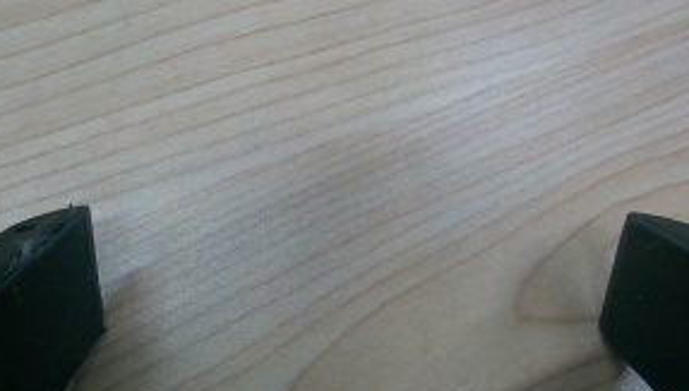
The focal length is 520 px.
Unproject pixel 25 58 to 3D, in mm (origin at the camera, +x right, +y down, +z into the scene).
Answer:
(-76, -33, 119)

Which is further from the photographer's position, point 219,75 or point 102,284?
point 219,75

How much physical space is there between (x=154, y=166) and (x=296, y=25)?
50mm

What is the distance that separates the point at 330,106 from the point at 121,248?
0.178 ft

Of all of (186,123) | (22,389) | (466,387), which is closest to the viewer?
(22,389)

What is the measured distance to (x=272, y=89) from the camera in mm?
119

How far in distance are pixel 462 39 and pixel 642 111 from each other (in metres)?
0.04

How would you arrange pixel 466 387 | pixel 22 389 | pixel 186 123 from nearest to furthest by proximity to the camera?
pixel 22 389, pixel 466 387, pixel 186 123

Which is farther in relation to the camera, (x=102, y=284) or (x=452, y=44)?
(x=452, y=44)

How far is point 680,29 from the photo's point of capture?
0.14 m

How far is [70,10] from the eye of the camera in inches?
4.98

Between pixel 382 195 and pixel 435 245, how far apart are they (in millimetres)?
15

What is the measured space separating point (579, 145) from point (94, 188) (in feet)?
0.34

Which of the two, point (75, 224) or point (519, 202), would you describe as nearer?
point (75, 224)

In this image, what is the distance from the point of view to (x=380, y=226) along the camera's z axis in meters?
0.11

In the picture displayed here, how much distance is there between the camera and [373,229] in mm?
106

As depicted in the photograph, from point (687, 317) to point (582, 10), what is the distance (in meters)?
0.09

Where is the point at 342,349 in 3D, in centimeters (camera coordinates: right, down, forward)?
(-0.1, 2.8, 9.5)

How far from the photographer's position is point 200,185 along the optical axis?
10.7cm

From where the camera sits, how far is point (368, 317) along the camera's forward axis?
0.10 meters

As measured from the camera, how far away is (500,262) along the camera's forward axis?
10.5 cm

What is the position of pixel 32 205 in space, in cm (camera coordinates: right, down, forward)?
(-6.4, 0.2, 10.2)

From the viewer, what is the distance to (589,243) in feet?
0.35
